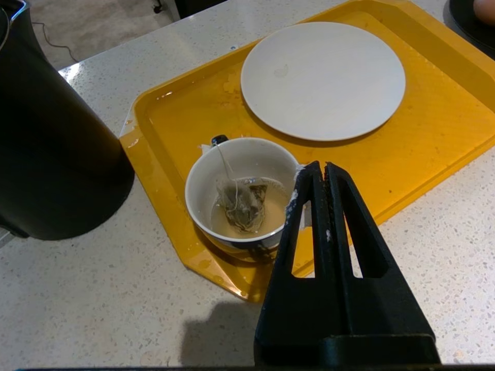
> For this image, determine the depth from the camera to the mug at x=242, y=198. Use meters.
Roughly 0.305 m.
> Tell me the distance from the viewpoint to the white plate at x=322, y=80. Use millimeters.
Roughly 431 mm.
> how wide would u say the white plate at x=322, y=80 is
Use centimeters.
Roughly 20.4 cm.
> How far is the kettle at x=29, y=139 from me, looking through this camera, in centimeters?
Roughly 24.8 cm.
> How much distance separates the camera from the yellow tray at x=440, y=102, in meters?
Roughly 0.423 m.
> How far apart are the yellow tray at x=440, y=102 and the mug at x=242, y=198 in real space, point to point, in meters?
Roughly 0.284 m.
